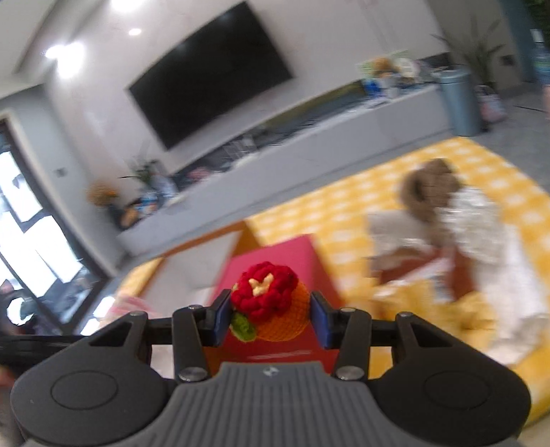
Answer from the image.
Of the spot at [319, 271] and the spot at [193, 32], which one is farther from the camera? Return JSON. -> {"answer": "spot at [193, 32]"}
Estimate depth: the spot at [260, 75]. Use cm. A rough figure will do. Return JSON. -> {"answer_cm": 159}
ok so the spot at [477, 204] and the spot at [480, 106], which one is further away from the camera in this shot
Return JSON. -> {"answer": "spot at [480, 106]"}
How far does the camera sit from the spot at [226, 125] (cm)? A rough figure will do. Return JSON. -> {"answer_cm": 191}
